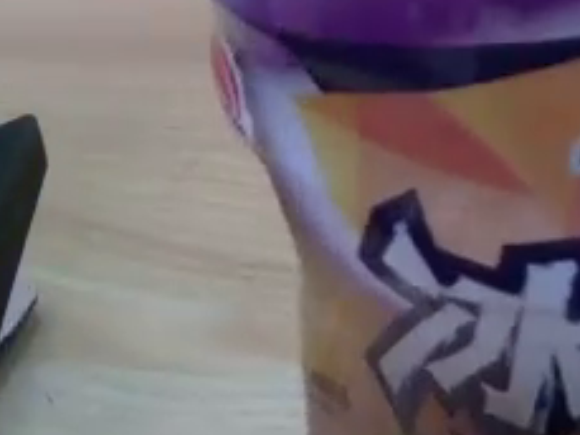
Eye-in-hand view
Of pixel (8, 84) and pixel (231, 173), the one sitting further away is pixel (8, 84).
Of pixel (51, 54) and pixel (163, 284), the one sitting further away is pixel (51, 54).
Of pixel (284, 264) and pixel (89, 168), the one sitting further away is pixel (89, 168).
